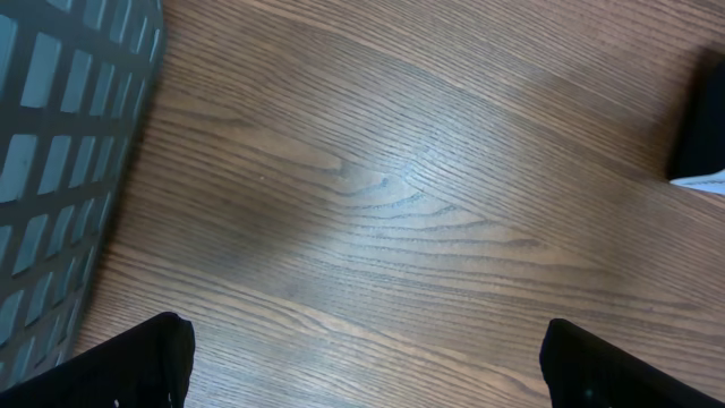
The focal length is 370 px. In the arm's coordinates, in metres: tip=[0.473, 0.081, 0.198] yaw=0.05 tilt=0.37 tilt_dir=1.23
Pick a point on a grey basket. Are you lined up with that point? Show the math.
Grey basket: pixel (82, 45)
Spot straight below the gripper: (324, 218)
Offset right in the picture ≈ -0.104 m
Offset up in the picture ≈ 0.089 m
Picture right, in the arm's axes = (cos(yaw), sin(yaw)) = (cos(0.05), sin(0.05)) = (0.999, 0.050)
Picture up, in the arm's axes = (-sin(yaw), cos(yaw)) = (-0.050, 0.999)
Move = offset right · picture right + offset up · picture up = -0.104 · (0.999, 0.050) + 0.089 · (-0.050, 0.999) = (-0.108, 0.084) m
Goal = tip + move = (0.473, 0.081) + (-0.108, 0.084) = (0.365, 0.165) m
Distance to move = √((-0.108)² + 0.084²) = 0.137 m
Lined up (within 0.02 m)? 0.137 ≥ 0.02, so no
